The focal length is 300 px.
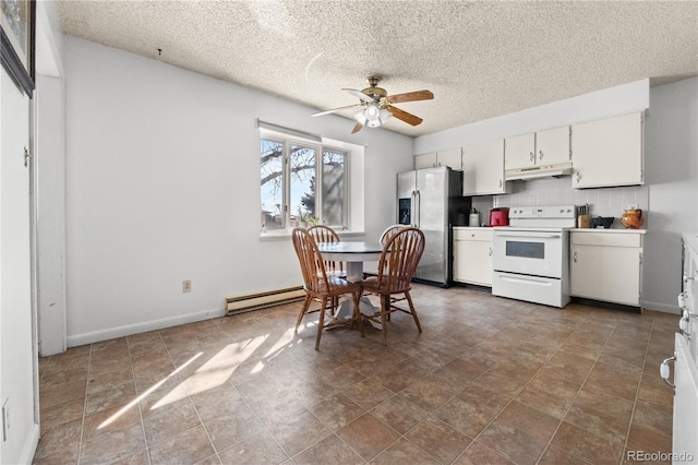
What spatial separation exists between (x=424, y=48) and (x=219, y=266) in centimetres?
277

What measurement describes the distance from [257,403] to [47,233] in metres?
2.00

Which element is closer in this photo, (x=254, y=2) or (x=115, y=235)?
(x=254, y=2)

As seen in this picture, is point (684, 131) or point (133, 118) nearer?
point (133, 118)

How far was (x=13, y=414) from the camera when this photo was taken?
1.07 m

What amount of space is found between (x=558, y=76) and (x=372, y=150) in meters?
2.40

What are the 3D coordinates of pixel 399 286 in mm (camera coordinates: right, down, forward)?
(424, 451, 2537)

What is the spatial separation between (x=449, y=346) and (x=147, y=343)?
2.35m

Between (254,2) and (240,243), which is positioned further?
(240,243)

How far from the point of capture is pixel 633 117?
3.18m

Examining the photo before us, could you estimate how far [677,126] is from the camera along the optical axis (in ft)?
10.4

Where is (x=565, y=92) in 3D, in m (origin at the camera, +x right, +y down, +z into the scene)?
(2.43, -1.57, 3.41)

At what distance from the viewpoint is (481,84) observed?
3.24m

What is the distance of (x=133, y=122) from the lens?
2.58 metres

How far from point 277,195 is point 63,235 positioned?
6.62 feet

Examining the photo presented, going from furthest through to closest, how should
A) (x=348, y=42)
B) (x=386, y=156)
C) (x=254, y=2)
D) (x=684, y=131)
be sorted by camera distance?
(x=386, y=156)
(x=684, y=131)
(x=348, y=42)
(x=254, y=2)

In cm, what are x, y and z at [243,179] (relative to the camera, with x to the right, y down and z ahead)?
(-113, -57, 325)

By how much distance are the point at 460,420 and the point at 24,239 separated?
2042 millimetres

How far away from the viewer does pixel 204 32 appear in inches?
91.4

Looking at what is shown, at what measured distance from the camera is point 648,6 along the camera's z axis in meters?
2.03

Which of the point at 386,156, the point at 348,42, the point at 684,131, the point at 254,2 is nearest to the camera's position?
the point at 254,2

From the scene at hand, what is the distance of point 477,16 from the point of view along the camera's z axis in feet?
7.02

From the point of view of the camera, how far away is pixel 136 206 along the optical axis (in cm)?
261
